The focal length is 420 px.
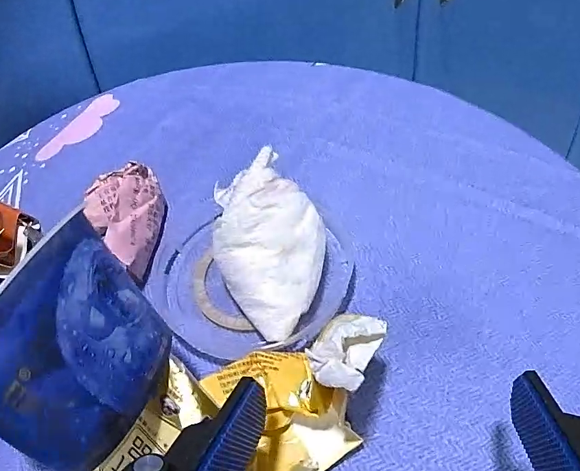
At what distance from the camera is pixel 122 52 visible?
1.288 ft

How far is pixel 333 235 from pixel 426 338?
6.7cm

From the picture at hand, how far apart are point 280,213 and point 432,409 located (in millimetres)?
97

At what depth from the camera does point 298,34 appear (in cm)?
42.8

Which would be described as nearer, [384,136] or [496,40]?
[384,136]

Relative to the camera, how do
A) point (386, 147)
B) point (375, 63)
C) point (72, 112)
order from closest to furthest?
point (386, 147)
point (72, 112)
point (375, 63)

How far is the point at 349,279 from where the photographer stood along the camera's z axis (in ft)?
0.589

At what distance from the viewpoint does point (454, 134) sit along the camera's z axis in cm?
24.3

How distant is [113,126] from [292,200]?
0.652 feet

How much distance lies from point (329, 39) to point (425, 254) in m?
0.346

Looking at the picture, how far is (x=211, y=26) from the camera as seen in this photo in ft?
1.309

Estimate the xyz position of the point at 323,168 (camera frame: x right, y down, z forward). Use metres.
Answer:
(0.018, -0.037, 0.233)

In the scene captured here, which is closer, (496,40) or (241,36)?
(241,36)

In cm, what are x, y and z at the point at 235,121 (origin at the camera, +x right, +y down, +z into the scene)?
(-3.9, -7.6, 27.7)

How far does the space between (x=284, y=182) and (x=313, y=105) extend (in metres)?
0.118

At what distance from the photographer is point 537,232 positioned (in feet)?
0.602

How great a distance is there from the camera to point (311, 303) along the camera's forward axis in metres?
0.165

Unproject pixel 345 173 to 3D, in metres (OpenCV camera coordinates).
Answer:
(0.030, -0.034, 0.227)

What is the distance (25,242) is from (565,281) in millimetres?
278

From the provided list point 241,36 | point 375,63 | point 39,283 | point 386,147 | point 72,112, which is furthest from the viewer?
point 375,63

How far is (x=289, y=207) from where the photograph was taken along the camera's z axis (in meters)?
0.177

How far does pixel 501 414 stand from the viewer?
5.06 inches

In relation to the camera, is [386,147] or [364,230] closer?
[364,230]
